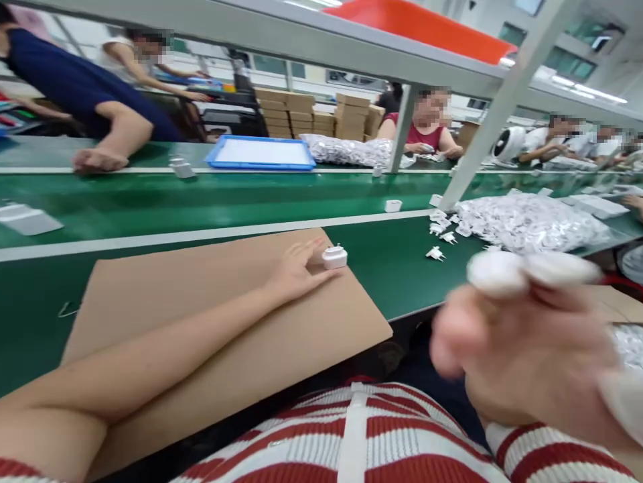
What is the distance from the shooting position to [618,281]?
729mm

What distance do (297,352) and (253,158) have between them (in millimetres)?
921

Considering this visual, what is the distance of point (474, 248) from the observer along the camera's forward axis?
481 mm

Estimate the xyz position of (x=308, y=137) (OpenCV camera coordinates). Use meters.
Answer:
(-0.049, -0.668, 1.112)

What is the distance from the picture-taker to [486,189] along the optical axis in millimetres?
1340

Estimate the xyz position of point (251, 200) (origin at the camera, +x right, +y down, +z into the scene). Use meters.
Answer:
(-0.193, -0.163, 0.740)

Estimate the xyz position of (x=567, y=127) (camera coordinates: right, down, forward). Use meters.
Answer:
(1.504, -0.980, 0.908)

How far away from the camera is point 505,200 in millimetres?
528

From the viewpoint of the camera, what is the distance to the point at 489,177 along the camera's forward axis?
3.998ft

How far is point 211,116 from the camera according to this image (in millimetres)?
2488

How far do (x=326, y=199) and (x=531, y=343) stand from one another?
29.21 inches

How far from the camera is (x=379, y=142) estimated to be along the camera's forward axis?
985mm

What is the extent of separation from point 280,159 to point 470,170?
736 millimetres

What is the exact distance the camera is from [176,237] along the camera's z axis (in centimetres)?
56.5

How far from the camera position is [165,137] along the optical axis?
8.382 feet
